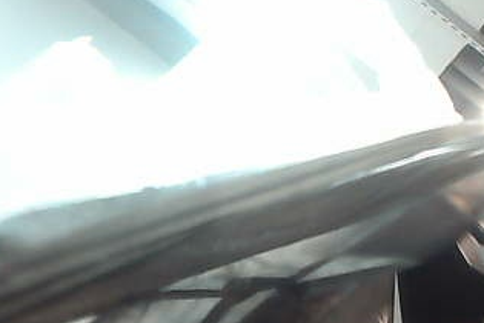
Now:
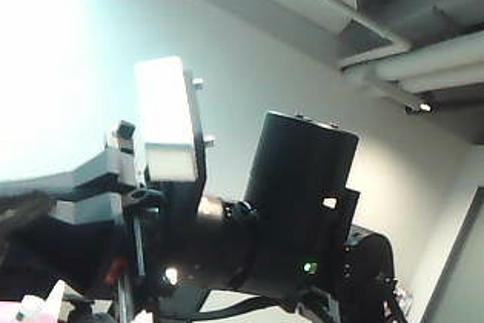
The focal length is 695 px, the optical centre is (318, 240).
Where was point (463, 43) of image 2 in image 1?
out of view
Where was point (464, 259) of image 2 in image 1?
out of view
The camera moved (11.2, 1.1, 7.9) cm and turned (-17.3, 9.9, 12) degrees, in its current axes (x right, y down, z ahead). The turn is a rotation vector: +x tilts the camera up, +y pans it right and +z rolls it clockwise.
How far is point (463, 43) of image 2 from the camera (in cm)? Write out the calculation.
Same point in image 1: out of view, so can't triangulate
Depth by eye ≈ 383.9 cm
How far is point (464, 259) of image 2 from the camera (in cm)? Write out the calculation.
Same point in image 1: out of view, so can't triangulate
Depth by eye ≈ 523.1 cm
